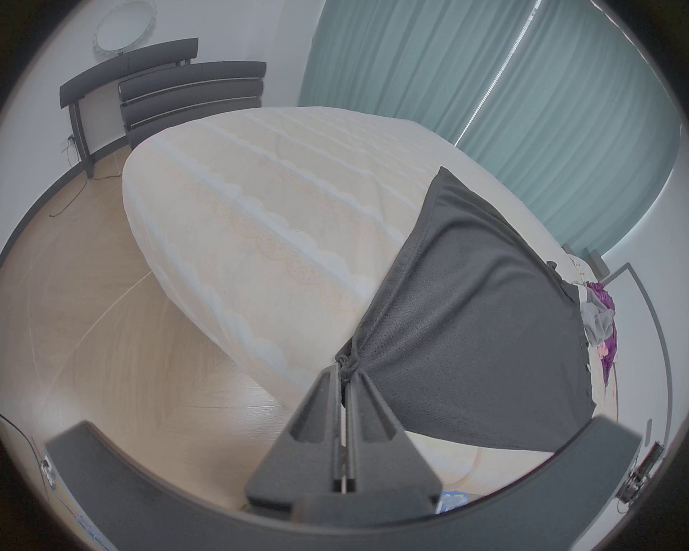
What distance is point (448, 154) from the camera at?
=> Roughly 0.593 meters.
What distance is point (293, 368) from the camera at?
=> Roughly 0.105 meters.
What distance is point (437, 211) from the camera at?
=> Roughly 0.214 meters.
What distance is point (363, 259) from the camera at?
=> Roughly 0.148 meters.
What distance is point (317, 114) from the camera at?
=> Roughly 0.363 meters.
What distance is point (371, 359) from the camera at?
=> Roughly 0.105 meters.
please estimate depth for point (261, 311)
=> About 0.112 meters.
